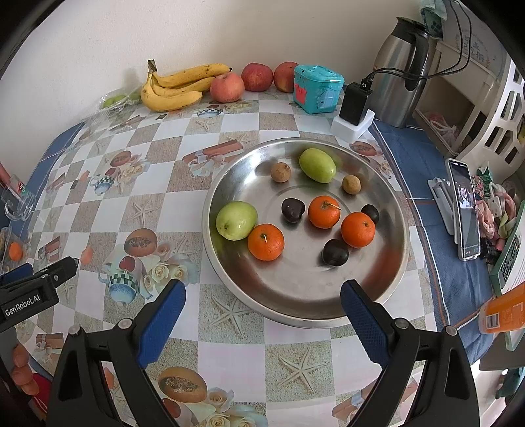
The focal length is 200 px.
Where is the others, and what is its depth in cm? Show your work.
Position in the image: (324, 212)
Edge pixels: (324, 195), (324, 229)
Size in the image = 229 - 195 = 34 px
True size ≈ 3.6 cm
Distance from the camera = focal length × true size / size in the image = 200 × 3.6 / 34 = 21.2 cm
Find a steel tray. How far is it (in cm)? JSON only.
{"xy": [399, 263], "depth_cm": 17.3}
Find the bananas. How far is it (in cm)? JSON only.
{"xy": [177, 89], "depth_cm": 37.0}
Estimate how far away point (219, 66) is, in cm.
33.9
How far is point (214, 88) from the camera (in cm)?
32.8
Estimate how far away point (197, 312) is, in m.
0.184
